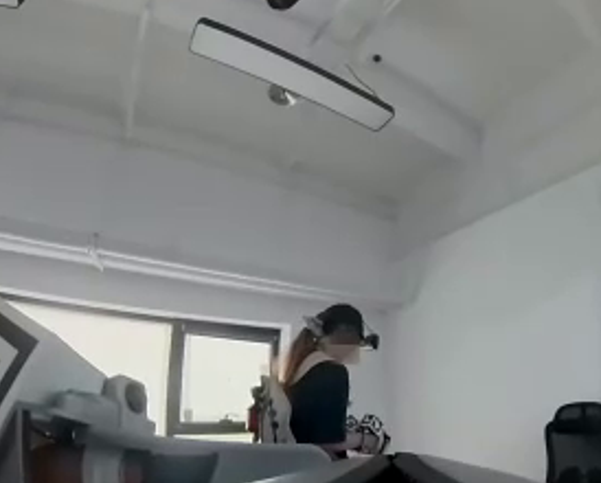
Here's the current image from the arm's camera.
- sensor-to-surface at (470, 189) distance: 2.67 meters
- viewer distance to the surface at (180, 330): 2.94 meters
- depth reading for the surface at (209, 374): 2.87 meters
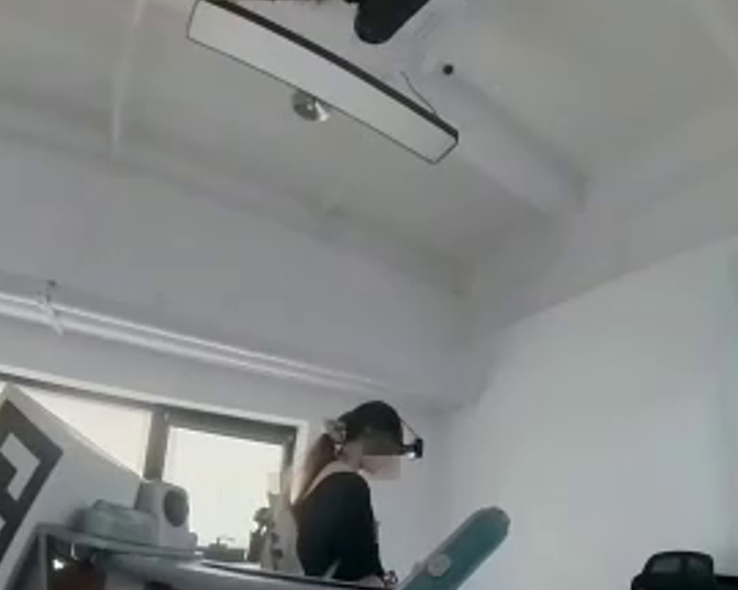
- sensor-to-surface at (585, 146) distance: 2.52 meters
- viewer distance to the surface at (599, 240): 2.34 meters
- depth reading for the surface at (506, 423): 2.48 meters
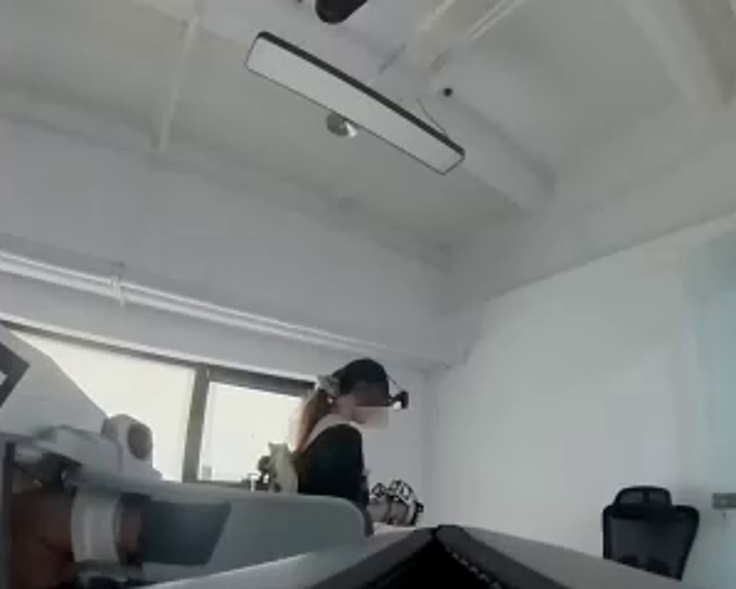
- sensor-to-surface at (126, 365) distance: 2.65 meters
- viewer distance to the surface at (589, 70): 2.04 meters
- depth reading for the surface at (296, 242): 3.04 meters
